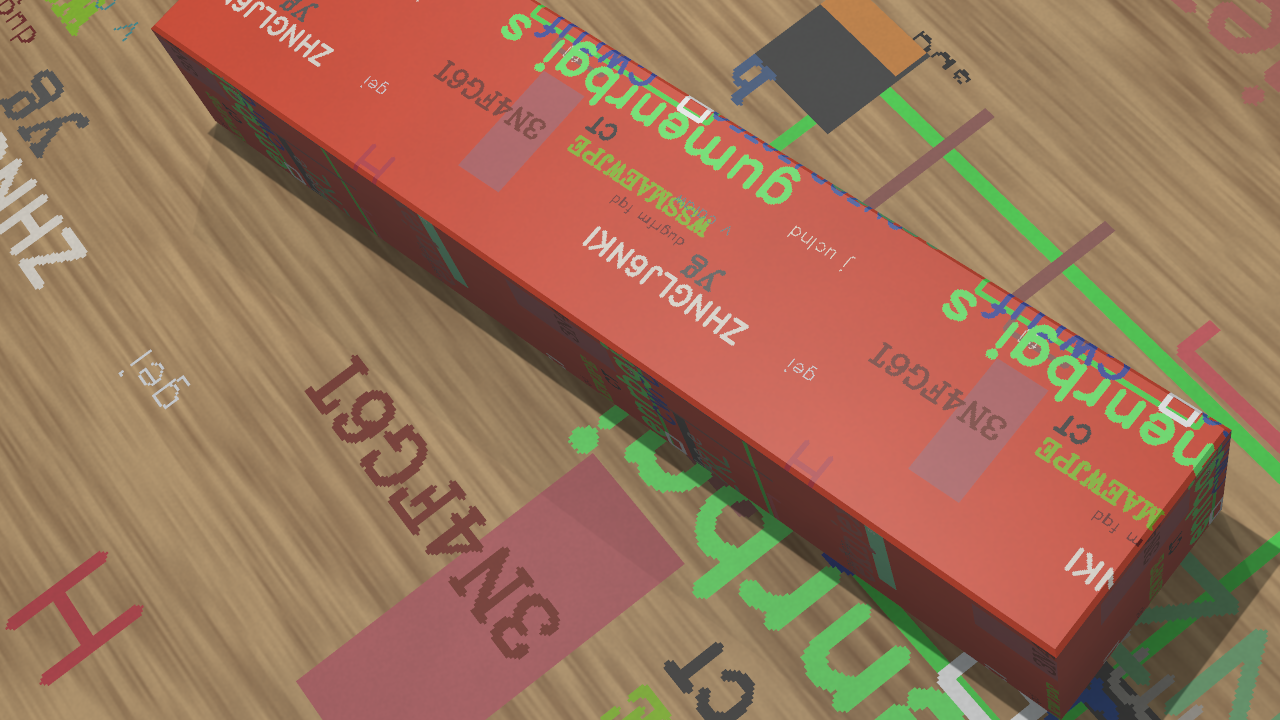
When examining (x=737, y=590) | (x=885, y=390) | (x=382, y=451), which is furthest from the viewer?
(x=382, y=451)

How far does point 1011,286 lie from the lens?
380 mm

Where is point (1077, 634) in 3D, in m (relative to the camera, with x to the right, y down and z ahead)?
(0.065, 0.041, 0.318)

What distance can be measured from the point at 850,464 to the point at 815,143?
8.7 centimetres

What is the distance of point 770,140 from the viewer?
40.3 cm

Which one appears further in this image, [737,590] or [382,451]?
[382,451]

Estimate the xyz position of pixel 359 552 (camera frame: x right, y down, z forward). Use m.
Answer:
(-0.050, 0.034, 0.382)

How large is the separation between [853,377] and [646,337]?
0.114ft

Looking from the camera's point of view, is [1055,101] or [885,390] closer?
[885,390]

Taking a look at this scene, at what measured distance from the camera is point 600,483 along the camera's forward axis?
37.9cm

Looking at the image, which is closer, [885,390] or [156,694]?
[885,390]

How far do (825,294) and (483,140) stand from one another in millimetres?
68

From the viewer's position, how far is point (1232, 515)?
0.354 meters

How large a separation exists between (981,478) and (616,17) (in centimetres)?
13.8

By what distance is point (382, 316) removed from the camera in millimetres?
402

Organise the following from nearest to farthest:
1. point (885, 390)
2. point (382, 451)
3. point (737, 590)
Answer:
point (885, 390) → point (737, 590) → point (382, 451)

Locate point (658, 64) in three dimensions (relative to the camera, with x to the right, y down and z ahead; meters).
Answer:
(0.004, -0.057, 0.415)

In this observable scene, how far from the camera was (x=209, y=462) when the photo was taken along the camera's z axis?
396mm

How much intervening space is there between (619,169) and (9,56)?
154 mm

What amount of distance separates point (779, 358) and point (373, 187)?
3.24 inches

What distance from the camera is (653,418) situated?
372 millimetres

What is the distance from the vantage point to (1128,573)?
32.3 cm

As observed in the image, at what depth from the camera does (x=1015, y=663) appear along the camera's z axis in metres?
0.335
